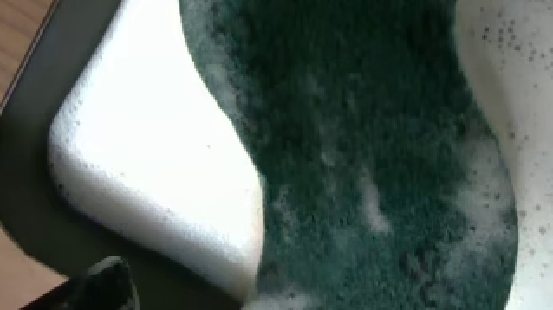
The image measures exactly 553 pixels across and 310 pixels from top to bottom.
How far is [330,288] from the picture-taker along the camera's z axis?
163mm

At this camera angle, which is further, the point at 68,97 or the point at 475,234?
the point at 68,97

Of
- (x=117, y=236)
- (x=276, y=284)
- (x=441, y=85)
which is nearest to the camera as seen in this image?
(x=441, y=85)

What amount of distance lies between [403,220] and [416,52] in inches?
1.81

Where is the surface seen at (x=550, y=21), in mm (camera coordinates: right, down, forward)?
(77, -37, 146)

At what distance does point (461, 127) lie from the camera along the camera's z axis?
144mm

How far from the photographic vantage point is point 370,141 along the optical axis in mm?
148

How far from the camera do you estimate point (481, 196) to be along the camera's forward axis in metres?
0.149

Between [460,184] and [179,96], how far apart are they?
0.286 ft

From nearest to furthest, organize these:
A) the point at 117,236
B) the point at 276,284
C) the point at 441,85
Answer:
1. the point at 441,85
2. the point at 276,284
3. the point at 117,236

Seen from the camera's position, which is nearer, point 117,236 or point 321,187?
point 321,187

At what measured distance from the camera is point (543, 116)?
6.09 inches

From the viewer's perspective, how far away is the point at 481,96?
15.7cm

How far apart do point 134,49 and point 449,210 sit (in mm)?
104

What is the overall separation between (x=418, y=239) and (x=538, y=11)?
2.84 inches

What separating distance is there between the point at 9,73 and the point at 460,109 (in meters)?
0.139

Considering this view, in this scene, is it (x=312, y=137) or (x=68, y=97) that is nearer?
(x=312, y=137)

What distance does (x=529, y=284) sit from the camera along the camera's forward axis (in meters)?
0.171

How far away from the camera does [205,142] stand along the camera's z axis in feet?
0.588

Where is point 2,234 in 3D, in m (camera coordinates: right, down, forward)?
(-0.090, 0.026, 0.205)

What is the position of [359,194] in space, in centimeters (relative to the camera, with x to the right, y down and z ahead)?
(2.3, 1.1, 15.3)

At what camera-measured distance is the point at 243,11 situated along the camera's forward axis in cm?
14.3

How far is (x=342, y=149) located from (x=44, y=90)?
9.8 cm
